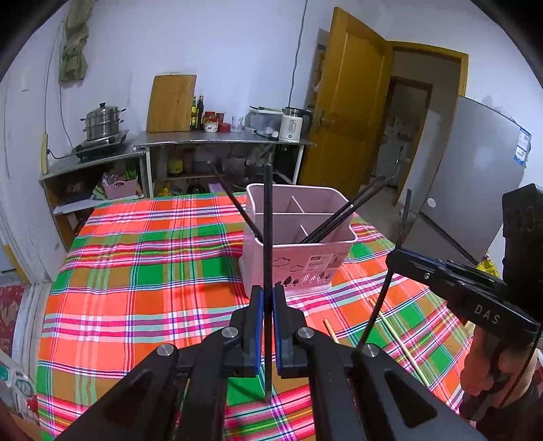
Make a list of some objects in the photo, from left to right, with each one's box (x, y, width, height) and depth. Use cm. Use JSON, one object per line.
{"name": "pink plastic basket", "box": [102, 178, 36, 21], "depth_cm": 95.0}
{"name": "wooden cutting board", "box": [146, 74, 50, 59], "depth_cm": 109.4}
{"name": "dark glass bottle", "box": [196, 96, 8, 34], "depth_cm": 123.2}
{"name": "pink plastic basket", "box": [239, 184, 117, 113], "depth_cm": 29.5}
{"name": "clear plastic container", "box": [249, 108, 34, 30], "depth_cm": 136.0}
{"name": "white electric kettle", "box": [279, 107, 34, 35], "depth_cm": 119.5}
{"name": "wooden door", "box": [300, 7, 93, 190], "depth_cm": 129.5}

